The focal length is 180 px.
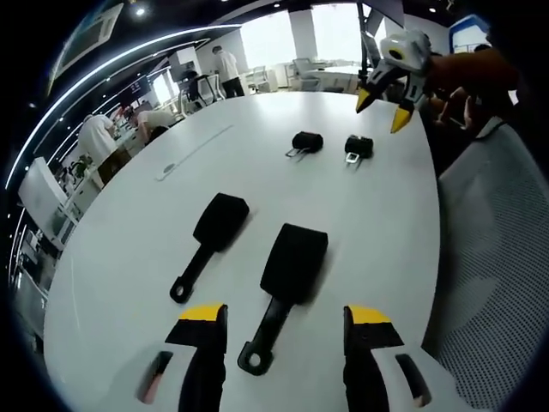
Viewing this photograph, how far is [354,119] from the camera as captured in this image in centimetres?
41.0

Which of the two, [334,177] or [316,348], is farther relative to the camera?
[334,177]

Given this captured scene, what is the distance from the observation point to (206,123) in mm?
594

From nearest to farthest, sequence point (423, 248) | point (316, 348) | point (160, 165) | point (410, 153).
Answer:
point (316, 348) → point (423, 248) → point (410, 153) → point (160, 165)

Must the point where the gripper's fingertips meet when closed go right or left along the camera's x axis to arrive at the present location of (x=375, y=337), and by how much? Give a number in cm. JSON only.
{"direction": "right", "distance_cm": 4.1}

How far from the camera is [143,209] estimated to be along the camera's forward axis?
0.317 m

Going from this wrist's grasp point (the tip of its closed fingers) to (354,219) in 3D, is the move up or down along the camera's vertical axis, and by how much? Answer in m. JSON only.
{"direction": "up", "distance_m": 0.057}

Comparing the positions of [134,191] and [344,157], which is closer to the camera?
[344,157]

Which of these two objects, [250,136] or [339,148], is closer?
[339,148]

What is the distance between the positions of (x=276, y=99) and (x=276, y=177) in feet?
1.795

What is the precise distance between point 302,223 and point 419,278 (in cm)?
16.1

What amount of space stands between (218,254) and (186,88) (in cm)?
321.1

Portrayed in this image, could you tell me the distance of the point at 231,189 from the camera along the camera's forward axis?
29.6 cm

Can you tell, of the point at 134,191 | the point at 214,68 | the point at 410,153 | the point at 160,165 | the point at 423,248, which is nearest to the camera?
the point at 423,248

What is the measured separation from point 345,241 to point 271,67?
4640mm

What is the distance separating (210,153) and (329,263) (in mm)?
377

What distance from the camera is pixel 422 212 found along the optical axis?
20.4 cm

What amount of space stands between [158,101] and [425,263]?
4.808m

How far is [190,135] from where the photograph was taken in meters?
0.545

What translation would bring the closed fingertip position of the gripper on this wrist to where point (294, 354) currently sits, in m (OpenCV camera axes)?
(0.008, 0.069, 0.019)

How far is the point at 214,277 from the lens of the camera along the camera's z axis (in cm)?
19.9

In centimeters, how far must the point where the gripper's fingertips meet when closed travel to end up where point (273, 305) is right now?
5.6

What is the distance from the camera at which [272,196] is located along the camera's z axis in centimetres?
26.8

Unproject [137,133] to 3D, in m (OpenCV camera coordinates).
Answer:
(-1.898, -1.112, 1.628)

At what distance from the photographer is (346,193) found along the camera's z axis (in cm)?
24.8

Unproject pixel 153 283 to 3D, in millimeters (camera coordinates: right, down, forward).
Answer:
(-187, 95, 203)

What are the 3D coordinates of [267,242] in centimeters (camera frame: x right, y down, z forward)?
(-1.8, 3.0, 22.0)
